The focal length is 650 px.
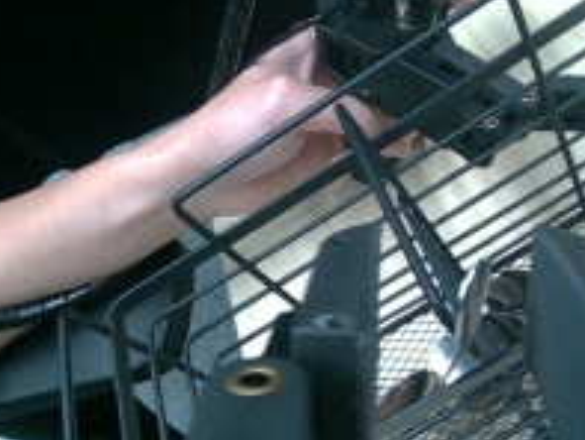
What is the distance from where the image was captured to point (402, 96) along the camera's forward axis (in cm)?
24.8

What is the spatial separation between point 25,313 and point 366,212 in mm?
178

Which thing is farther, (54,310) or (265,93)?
(54,310)

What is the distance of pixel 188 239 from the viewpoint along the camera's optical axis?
14.67 inches

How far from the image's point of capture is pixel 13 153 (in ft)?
4.318

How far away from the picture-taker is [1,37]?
112.1cm

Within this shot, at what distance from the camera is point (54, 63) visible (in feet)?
3.848

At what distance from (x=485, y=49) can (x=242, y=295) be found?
19.3 centimetres

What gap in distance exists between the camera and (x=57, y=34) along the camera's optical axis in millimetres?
1127

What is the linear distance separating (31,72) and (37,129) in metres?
0.134

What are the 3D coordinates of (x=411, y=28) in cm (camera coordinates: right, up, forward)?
(4.7, 7.5, 24.9)

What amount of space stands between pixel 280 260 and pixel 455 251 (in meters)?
0.099

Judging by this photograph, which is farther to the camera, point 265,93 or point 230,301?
point 230,301

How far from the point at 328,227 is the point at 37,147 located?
3.604ft

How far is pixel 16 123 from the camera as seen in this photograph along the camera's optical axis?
126.7 centimetres

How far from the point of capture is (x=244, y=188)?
306mm

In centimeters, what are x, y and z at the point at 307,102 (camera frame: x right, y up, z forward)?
(0.7, 4.6, 25.9)

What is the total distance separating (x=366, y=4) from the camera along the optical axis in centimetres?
24.5

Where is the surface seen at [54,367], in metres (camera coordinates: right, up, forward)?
(-0.119, -0.075, 0.350)

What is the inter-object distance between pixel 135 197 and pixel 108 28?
2.970 feet
